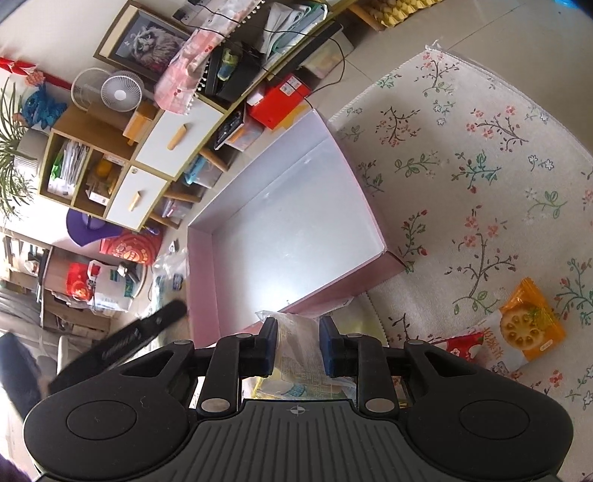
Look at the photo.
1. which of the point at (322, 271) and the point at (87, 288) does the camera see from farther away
point at (87, 288)
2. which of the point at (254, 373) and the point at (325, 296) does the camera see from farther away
point at (325, 296)
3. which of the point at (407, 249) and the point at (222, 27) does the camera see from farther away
point at (222, 27)
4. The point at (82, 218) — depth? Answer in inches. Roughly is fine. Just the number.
45
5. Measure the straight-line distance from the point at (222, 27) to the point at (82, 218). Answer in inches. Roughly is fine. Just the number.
45
